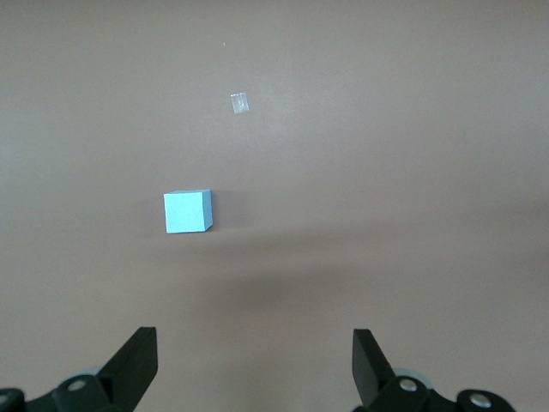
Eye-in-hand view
The camera sees the surface at <277, 364> at a depth of 61 centimetres.
The surface at <248, 189> and the surface at <3, 259> are 45 centimetres apart.
The range from the camera to the surface at <212, 69> is 53 centimetres.
The surface at <398, 103> lies at roughly 54 centimetres from the camera.
Seen from the camera, the surface at <3, 259> lies at a depth of 58 centimetres.
